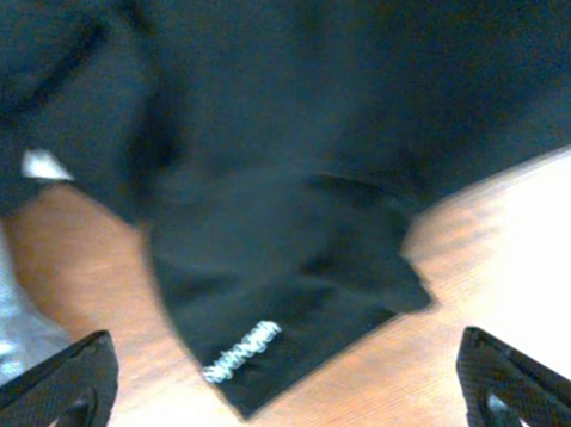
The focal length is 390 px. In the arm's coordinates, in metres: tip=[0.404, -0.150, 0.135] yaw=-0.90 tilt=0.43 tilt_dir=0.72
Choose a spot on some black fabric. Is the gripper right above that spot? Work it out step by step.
Black fabric: pixel (266, 123)
Where the gripper would land: (293, 265)
Error right in the image ≈ -0.017 m
Error up in the image ≈ 0.082 m
Image right, in the arm's axes = (cos(yaw), sin(yaw)) = (cos(-0.90), sin(-0.90)) = (0.622, -0.783)
Image up, in the arm's axes = (-sin(yaw), cos(yaw)) = (0.783, 0.622)
Move = error right * image right + error up * image up = -0.017 * (0.622, -0.783) + 0.082 * (0.783, 0.622) = (0.054, 0.064) m
Goal = tip + move = (0.404, -0.150) + (0.054, 0.064) = (0.458, -0.086) m
Distance to move = sqrt(0.054^2 + 0.064^2) = 0.084 m
Lined up (within 0.02 m)? 0.084 >= 0.02, so no
